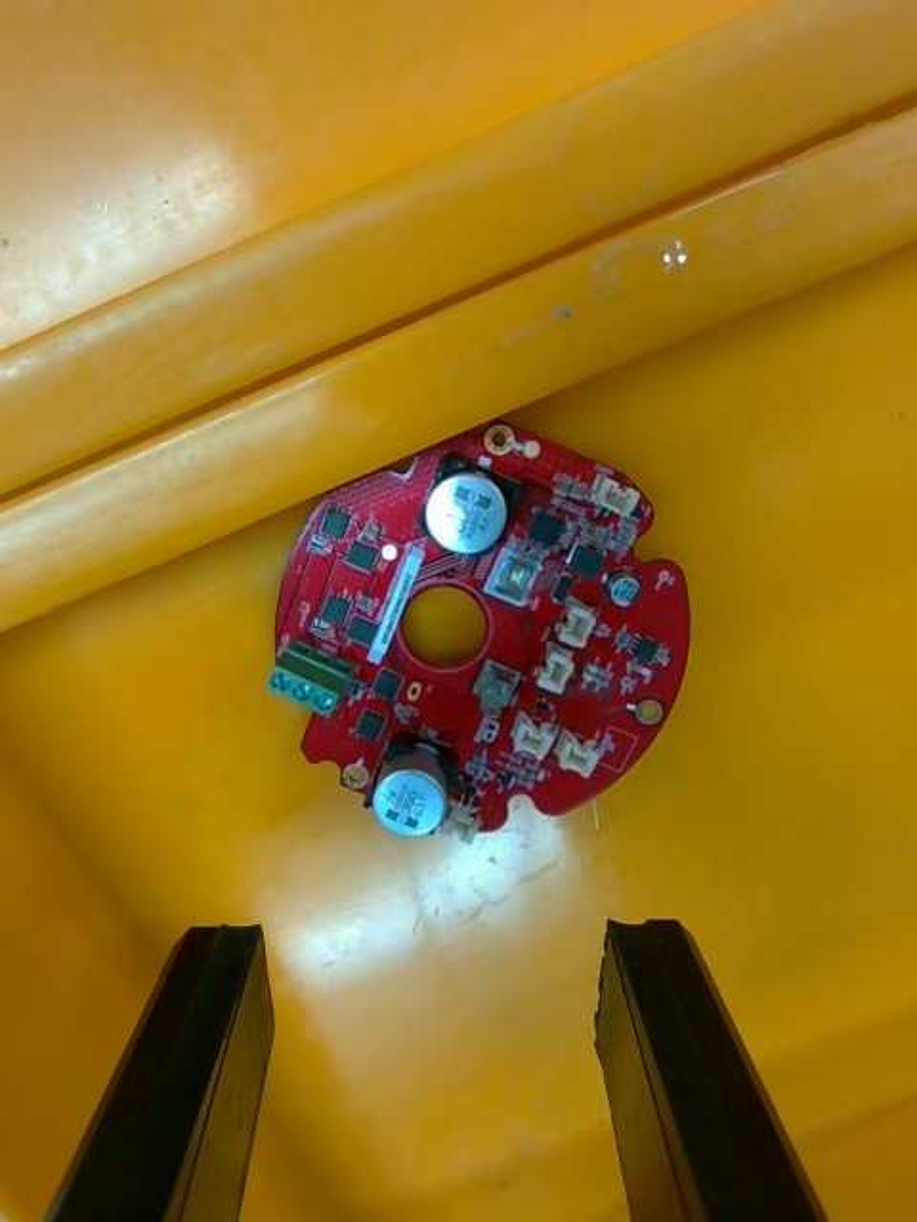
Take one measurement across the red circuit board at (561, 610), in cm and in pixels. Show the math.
True size ≈ 7.4 cm
Endpoints: (350, 665), (683, 580)
Size in pixels = √((683 - 350)² + (665 - 580)²) = 344 px
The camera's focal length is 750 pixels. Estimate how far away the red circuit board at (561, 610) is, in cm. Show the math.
Depth = focal length · true size / size in pixels = 750 · 7.4 / 344 = 16.1 cm
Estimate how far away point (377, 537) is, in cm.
15.8
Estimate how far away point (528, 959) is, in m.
0.208
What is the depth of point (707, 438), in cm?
16.7
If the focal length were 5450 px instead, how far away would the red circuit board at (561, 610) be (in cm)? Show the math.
Depth = focal length · true size / size in pixels = 5450 · 7.4 / 344 = 117.2 cm
